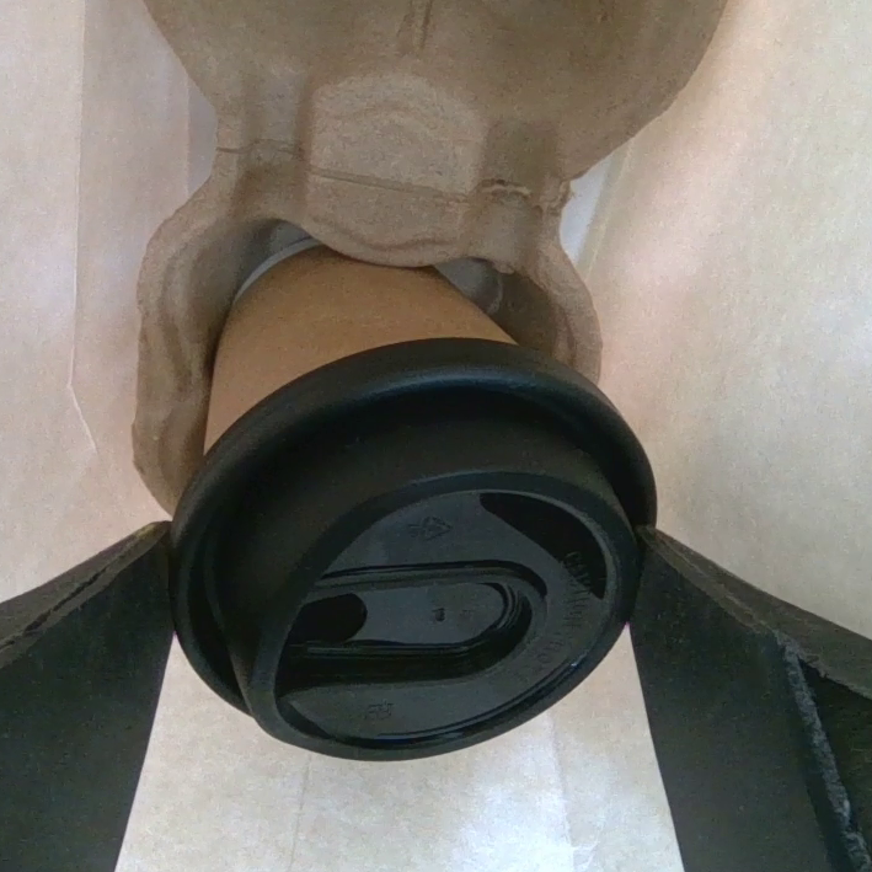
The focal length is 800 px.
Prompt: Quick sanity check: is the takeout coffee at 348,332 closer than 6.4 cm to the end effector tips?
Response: Yes

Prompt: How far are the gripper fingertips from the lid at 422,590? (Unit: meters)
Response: About 0.018 m straight-line.

